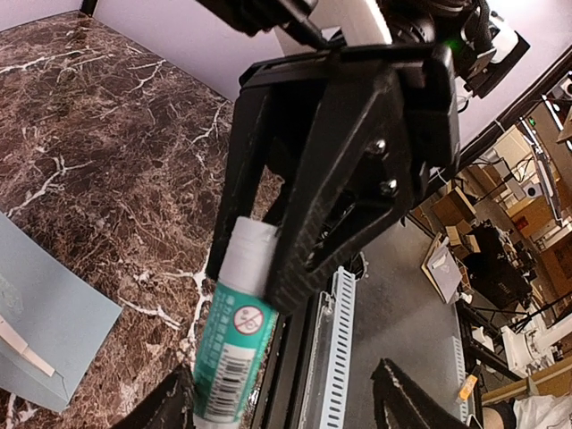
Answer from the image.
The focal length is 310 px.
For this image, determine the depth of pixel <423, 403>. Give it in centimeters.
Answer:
6
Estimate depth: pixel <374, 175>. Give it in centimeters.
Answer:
11
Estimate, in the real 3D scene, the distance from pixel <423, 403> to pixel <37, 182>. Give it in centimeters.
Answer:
40
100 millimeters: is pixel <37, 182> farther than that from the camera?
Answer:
yes
